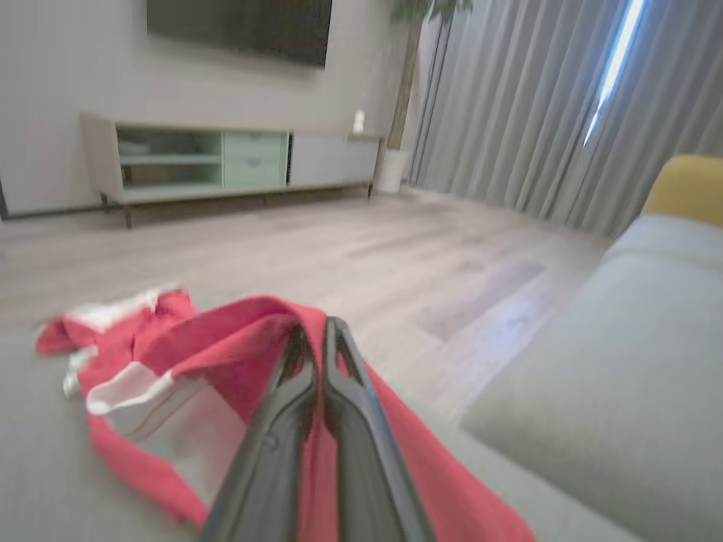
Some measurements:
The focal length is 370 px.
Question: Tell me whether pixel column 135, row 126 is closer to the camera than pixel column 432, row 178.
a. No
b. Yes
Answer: b. Yes

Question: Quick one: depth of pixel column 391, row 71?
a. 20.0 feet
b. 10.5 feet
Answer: b. 10.5 feet

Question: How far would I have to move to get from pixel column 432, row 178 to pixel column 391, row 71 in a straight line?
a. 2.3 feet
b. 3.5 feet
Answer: b. 3.5 feet

